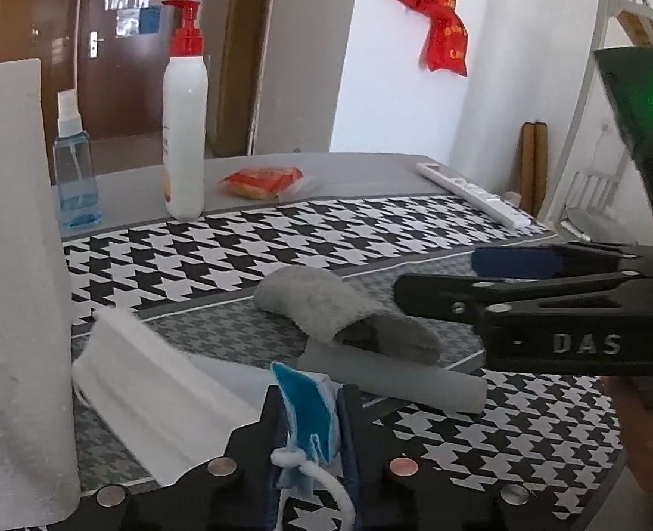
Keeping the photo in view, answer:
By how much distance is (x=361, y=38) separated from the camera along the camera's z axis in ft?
3.926

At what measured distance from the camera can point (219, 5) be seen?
2325 mm

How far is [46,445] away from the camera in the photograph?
90 millimetres

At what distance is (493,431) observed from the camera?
0.582 feet

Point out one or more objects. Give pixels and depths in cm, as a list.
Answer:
- blue face mask (305, 410): 10.0 cm

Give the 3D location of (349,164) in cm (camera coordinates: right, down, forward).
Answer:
(3.4, -14.7, 52.1)

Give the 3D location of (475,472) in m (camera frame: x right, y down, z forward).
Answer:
(0.078, 0.103, 0.154)

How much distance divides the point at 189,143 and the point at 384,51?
128.9 centimetres

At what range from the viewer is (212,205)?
0.350 metres

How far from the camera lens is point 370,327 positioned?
0.196 metres

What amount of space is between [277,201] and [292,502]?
11.56 inches

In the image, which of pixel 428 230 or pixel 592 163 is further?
pixel 592 163

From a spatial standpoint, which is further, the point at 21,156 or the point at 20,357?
the point at 21,156

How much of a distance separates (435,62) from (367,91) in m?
0.334

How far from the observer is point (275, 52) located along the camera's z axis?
1684mm

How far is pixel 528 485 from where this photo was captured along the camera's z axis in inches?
5.79

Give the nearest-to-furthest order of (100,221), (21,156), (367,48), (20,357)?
(20,357) → (21,156) → (100,221) → (367,48)

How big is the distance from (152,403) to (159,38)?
3.801 meters
